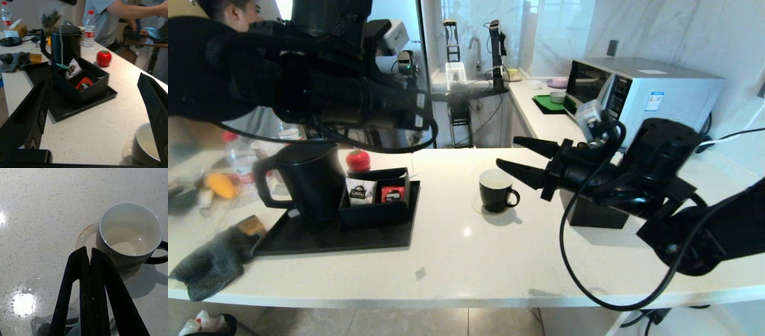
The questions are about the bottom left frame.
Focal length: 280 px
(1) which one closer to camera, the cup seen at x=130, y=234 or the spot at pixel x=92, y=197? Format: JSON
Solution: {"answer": "cup seen at x=130, y=234"}
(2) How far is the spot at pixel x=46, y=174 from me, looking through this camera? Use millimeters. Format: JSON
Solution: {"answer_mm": 557}
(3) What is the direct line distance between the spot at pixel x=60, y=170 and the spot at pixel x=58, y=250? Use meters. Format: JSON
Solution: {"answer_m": 0.180}
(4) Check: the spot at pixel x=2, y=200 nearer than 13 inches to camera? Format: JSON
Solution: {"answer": false}
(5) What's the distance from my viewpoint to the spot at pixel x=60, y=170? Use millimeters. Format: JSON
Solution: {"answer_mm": 565}
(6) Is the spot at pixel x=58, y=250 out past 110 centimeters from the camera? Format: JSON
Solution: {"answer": false}
